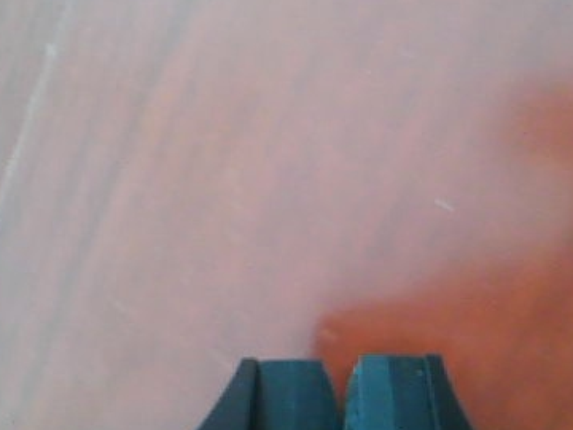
[request] the camera and the spot at (381, 231) more than 63 millimeters apart?
[reply] yes
[request] What distance separates the spot at (67, 50) from the camera? Give it in millimetres. Number only.
[reply] 148
[request] How far from the camera would you say the spot at (296, 91) is? Give it in millimetres. Number only.
[reply] 132
[request] How much distance separates the camera from the spot at (365, 37)? Give it in millimetres. Number only.
[reply] 126
[request] Tell me whether the spot at (301, 27) is closer to the camera than the spot at (56, 86).
[reply] yes
[request] I'd like the distance from the camera to the spot at (158, 180). Give it in millimetres. Number only.
[reply] 145
